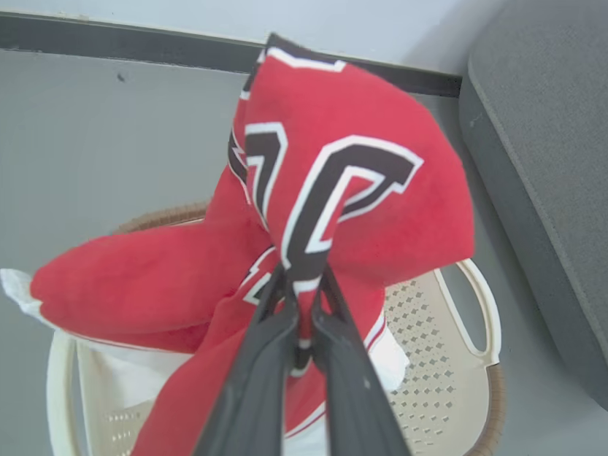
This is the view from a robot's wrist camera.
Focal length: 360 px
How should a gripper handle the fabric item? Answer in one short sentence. Pinch a fold of the cloth firmly and lift it slowly so it doesn't snag.
Depth to the dark skirting strip at (14, 36), please. 42 cm
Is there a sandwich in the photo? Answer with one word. No
Where along the depth axis is the point at (113, 158), counting from the camera? 41 cm
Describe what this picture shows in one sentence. A dark gripper holds a red cloth item with black and white markings above a cream-coloured basket on a grey floor, with a grey block-like object to the right.
